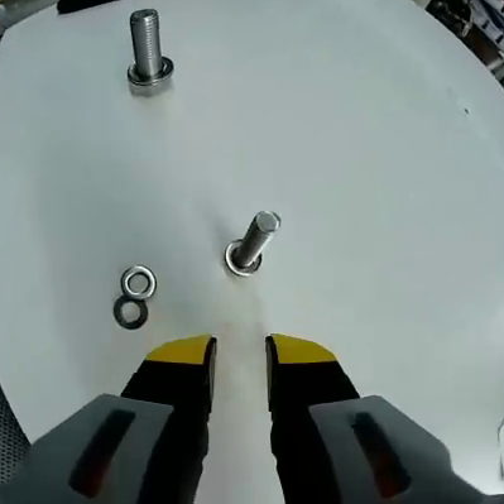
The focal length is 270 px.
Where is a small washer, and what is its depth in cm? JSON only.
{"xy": [138, 270], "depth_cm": 13.9}
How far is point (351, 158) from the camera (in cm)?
18.4
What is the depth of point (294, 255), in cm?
15.2
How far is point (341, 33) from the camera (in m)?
0.269
